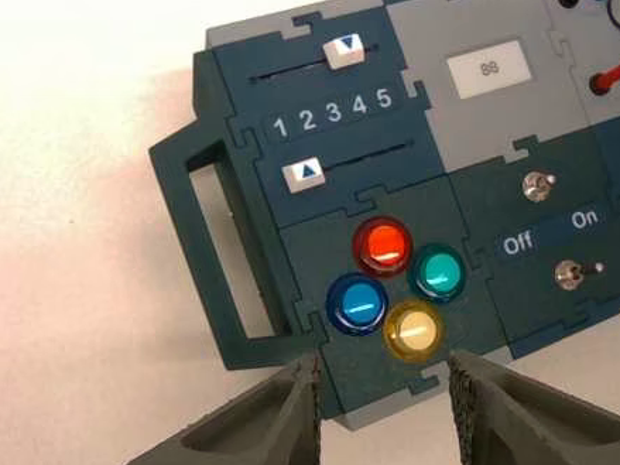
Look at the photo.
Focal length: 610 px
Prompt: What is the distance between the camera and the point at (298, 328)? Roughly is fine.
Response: around 311 millimeters

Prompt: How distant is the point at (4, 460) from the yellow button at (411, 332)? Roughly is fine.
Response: around 235 millimeters

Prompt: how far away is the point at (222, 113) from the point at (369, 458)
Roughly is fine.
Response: around 226 millimeters

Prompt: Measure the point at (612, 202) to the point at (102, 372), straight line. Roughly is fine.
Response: around 315 millimeters

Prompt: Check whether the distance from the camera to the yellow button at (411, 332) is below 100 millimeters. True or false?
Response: false

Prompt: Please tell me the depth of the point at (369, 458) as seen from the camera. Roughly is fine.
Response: around 376 millimeters

